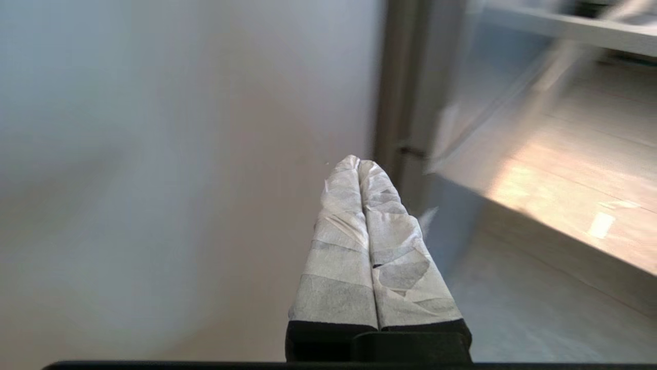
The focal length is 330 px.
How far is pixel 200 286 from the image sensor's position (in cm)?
34.2

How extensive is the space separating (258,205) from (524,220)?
1.402 m

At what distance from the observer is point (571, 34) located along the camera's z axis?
0.712 metres

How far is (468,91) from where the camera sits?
1.370 feet

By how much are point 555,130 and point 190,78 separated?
2.121 metres

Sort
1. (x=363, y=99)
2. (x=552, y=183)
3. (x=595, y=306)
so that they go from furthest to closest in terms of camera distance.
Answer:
(x=552, y=183), (x=595, y=306), (x=363, y=99)

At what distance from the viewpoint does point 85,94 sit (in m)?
0.189

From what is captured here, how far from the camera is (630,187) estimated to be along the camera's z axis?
1550 millimetres

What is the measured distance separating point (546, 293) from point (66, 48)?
4.718 ft

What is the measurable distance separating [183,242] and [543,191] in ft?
5.446

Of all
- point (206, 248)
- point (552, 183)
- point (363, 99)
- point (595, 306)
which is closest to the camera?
point (206, 248)

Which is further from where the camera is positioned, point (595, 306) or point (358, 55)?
point (595, 306)

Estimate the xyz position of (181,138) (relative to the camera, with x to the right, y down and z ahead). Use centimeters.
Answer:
(-10.9, -3.9, 24.7)

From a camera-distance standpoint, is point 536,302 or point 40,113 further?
point 536,302

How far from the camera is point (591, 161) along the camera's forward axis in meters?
1.668

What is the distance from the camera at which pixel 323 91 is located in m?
0.341

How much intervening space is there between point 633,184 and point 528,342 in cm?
108.1

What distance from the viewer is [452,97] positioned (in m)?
0.408

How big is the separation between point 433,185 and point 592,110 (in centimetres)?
206.8

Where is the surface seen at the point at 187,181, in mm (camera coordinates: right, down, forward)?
(-115, -7, 269)

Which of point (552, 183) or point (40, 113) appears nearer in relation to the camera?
point (40, 113)

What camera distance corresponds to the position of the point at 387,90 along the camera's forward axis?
17.58 inches

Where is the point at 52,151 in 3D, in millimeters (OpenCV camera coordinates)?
(-159, -22, 190)
